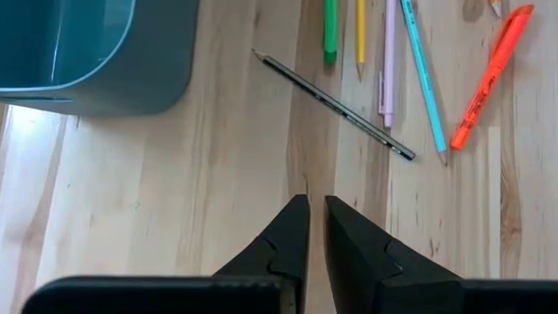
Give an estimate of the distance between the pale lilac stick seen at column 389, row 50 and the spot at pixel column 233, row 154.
~16.6 centimeters.
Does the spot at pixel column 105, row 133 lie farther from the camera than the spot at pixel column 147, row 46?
Yes.
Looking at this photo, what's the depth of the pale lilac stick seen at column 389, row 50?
~28.5 centimeters.
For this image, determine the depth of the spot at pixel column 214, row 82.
~31.2 centimeters.
